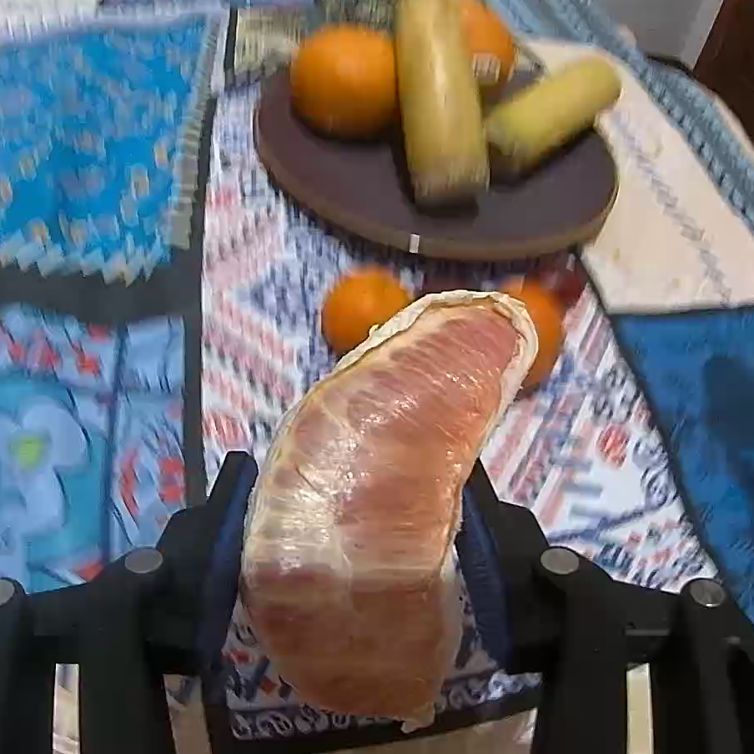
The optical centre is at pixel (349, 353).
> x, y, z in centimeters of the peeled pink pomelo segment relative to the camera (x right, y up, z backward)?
(-0.1, -4.8, -8.7)
